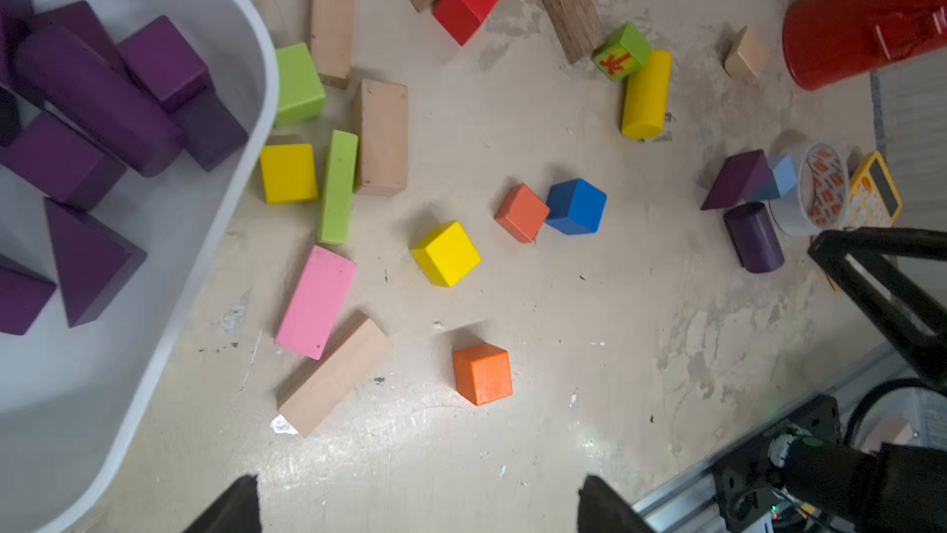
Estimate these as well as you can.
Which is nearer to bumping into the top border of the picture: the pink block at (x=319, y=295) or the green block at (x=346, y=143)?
the green block
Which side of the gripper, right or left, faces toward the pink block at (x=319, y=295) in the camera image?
left
